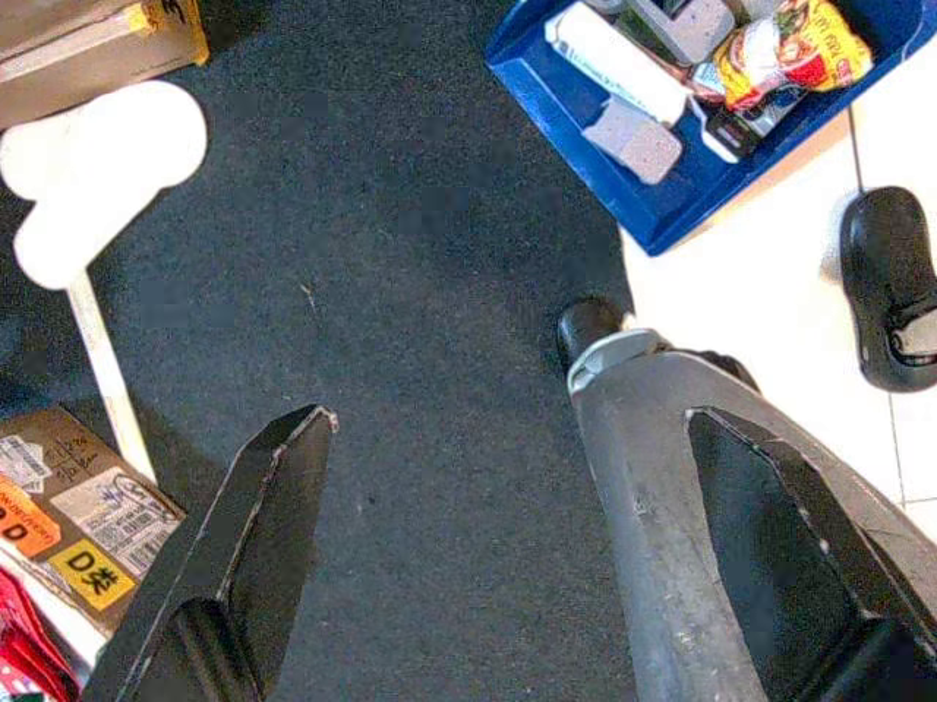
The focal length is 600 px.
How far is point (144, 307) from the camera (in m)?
0.702
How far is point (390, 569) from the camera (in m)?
0.713
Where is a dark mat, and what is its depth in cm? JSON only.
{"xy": [394, 294], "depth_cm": 65.0}
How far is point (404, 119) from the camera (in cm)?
61.7
